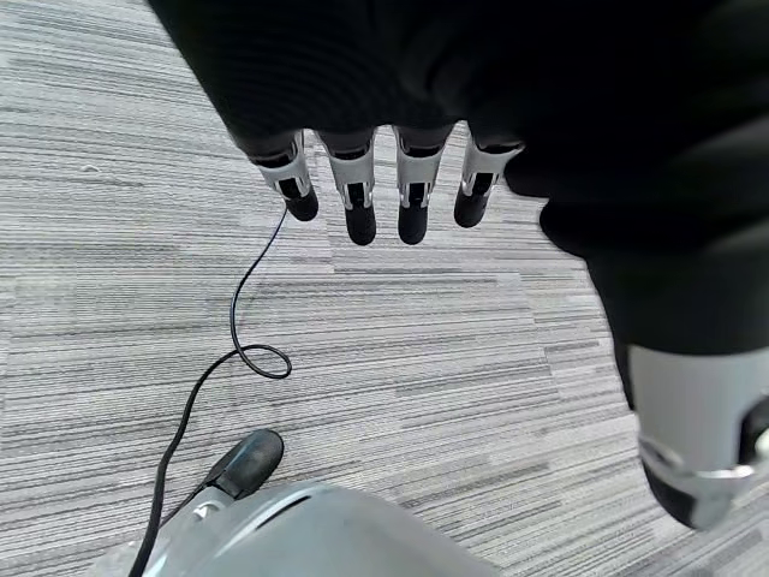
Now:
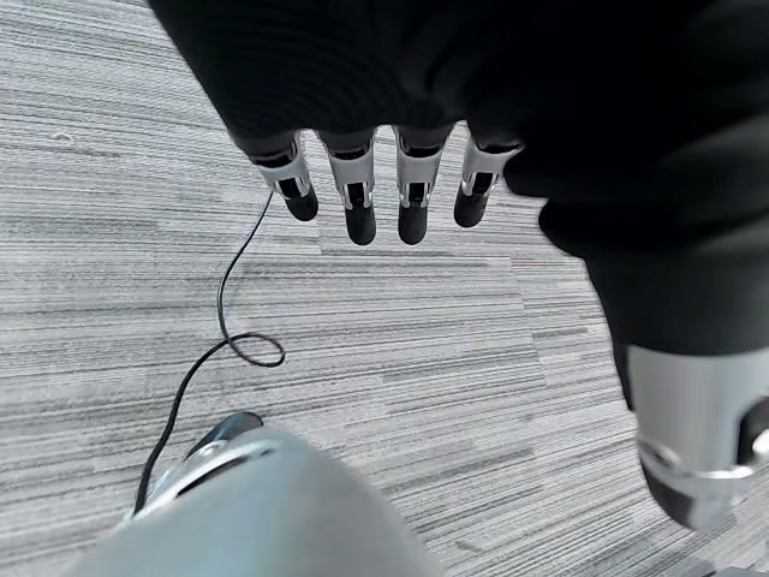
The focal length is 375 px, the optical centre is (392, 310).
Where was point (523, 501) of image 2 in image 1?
[540, 517]
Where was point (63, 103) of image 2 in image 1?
[91, 138]
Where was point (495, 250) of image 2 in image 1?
[504, 266]
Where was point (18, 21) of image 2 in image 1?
[50, 62]
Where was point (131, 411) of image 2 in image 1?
[153, 427]
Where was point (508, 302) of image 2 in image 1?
[518, 316]
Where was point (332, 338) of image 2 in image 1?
[345, 354]
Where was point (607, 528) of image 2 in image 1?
[628, 544]
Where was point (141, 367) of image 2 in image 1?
[162, 385]
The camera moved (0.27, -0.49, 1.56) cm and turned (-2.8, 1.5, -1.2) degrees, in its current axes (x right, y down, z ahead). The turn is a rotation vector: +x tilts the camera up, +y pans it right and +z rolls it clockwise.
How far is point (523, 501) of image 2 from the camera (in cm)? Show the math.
In image 1: (540, 517)
Lens distortion: small
With the camera's turn undone = (540, 517) rotated by (2.8, -1.5, 1.2) degrees = (521, 495)
Shift in y = 495 - 501 = -6 px, too small to triangulate
Estimated depth ≈ 70.1 cm
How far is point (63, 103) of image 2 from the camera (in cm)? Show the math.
In image 1: (91, 138)
Lens distortion: small
With the camera's turn undone = (91, 138) rotated by (2.8, -1.5, 1.2) degrees = (71, 104)
Shift in x = 71 - 63 = 8 px, too small to triangulate
Estimated depth ≈ 57.5 cm
